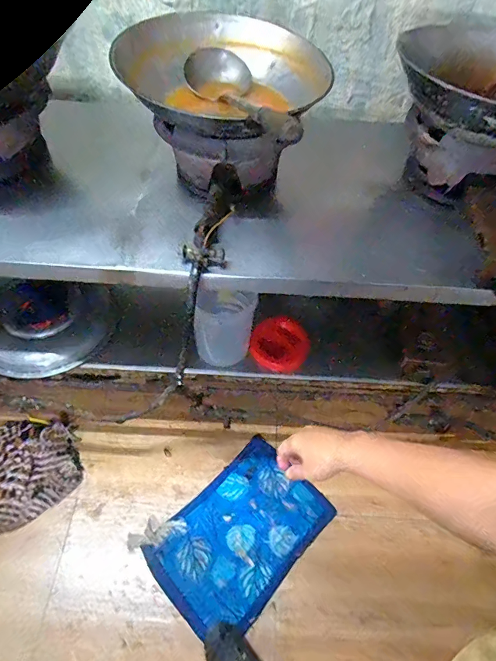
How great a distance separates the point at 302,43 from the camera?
88.2 centimetres

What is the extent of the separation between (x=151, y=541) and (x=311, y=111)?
1.398 metres

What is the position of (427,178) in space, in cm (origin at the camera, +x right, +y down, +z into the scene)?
(41.5, -35.1, 93.9)

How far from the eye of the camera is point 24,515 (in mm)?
1209

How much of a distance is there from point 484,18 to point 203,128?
0.939 metres

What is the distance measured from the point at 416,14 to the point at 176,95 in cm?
72.8

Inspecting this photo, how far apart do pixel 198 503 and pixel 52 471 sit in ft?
1.579

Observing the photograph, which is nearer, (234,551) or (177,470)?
(234,551)

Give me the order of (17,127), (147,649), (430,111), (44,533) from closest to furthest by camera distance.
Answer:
(430,111), (17,127), (147,649), (44,533)

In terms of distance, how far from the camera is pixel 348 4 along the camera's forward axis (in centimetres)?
106.3

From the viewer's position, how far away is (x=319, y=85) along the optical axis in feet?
2.976

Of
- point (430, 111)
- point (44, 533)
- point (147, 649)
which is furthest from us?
point (44, 533)

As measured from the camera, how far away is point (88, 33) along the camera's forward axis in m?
1.149

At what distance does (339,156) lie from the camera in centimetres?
136.6

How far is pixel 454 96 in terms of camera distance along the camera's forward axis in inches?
28.89

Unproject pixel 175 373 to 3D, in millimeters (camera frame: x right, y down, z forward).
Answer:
(-206, 123, 1151)

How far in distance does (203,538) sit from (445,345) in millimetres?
878

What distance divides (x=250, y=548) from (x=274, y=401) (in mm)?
442

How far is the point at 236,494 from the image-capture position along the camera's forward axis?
1.288 m

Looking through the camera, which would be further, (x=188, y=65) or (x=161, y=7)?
(x=161, y=7)

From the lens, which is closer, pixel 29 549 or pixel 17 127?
pixel 17 127

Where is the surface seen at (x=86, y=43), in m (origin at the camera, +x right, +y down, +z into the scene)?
(-0.462, -0.824, 1.168)

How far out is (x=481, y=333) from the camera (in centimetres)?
102.6
